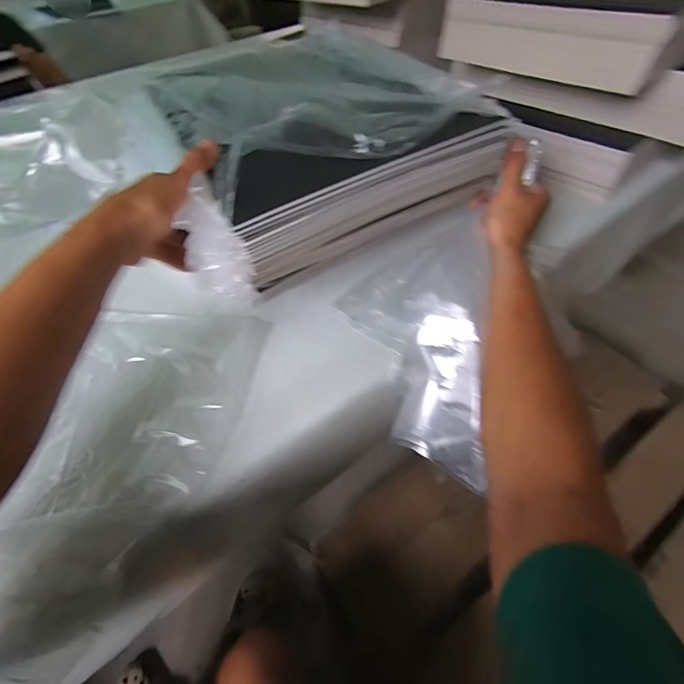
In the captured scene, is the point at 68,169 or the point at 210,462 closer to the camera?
the point at 210,462

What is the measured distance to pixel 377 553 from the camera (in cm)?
79.5

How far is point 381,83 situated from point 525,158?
0.170m

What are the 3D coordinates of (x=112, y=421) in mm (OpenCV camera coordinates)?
(-198, 69, 307)

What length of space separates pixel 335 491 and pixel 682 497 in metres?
0.819

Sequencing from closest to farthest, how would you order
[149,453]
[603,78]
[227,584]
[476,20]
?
[149,453] → [603,78] → [476,20] → [227,584]

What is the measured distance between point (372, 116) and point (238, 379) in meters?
0.270

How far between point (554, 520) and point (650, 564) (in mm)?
797

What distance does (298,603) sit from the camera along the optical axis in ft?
2.692

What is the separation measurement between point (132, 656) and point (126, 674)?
0.039 metres

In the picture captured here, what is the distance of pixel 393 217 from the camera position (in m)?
0.320

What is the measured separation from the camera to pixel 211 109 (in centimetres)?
34.9

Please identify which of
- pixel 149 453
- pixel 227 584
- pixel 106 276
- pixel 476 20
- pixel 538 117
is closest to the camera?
pixel 106 276

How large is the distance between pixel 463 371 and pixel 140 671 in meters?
1.029

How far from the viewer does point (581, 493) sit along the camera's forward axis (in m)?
0.222

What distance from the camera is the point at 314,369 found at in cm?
32.7

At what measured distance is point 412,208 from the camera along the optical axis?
0.326m

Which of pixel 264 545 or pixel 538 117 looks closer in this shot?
pixel 538 117

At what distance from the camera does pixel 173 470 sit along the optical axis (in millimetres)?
268

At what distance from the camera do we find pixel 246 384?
32.0 centimetres

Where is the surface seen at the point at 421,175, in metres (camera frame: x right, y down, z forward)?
(0.066, -0.138, 0.294)

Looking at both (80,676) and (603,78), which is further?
(603,78)

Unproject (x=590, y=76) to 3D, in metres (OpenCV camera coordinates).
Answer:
(0.270, -0.288, 0.386)
